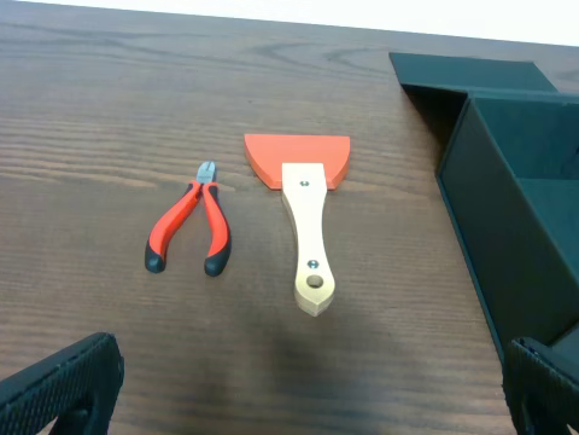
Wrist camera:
[request] From this vantage point, how far off is the spot at pixel [530, 276]?
(1) 10.0 centimeters
(2) 20.4 centimeters
[reply] 2
[request] From this vantage point, how far off is the spot at pixel [280, 349]?
(1) 10.5 centimeters
(2) 22.9 centimeters
[reply] 2
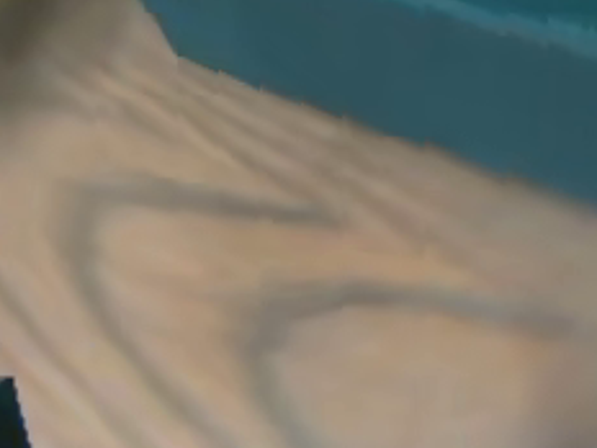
[request] From this vantage point, how far off is the spot at pixel [467, 207]?
(1) 16.7 centimeters
(2) 26.3 centimeters
[reply] 2
[request] From this vantage point, how far off is the spot at pixel [37, 354]?
(1) 42.4 centimeters
(2) 29.4 centimeters
(3) 61.2 centimeters
[reply] 2
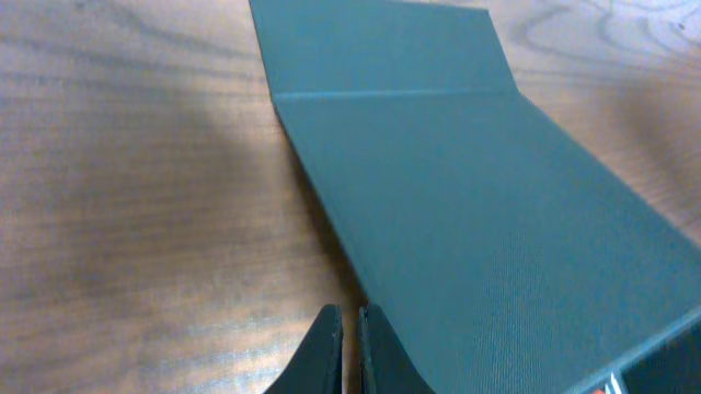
[request] From this vantage point, how far off is the spot at pixel [128, 30]?
(1) 17.8 centimeters
(2) 8.5 centimeters
[reply] 1
[request] From this vantage point, how far off is the spot at pixel [549, 345]?
(1) 1.3 centimeters
(2) 2.8 centimeters
(3) 6.1 centimeters
(4) 12.9 centimeters
[reply] 4
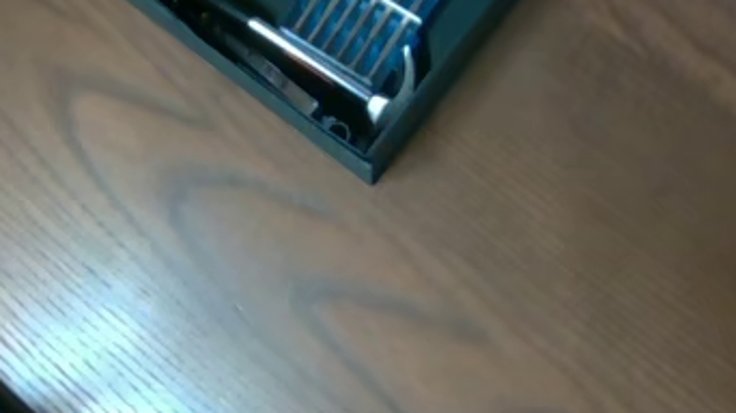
[request] From this vantage point, how far off is the spot at pixel [41, 158]?
(1) 58.5 centimeters
(2) 28.6 centimeters
(3) 40.9 centimeters
[reply] 3
[request] From this vantage point, how far off is the spot at pixel [216, 147]?
(1) 41.0 centimeters
(2) 67.9 centimeters
(3) 24.8 centimeters
(4) 15.0 centimeters
[reply] 1
